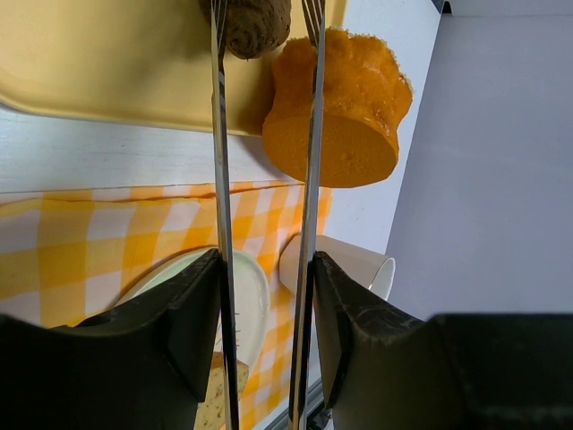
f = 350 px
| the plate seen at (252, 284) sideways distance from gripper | 2.4 centimeters left |
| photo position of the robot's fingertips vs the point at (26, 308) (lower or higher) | higher |
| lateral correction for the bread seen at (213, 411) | left |
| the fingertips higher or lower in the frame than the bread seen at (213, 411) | higher |
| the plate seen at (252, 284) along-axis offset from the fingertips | 9.3 centimeters |
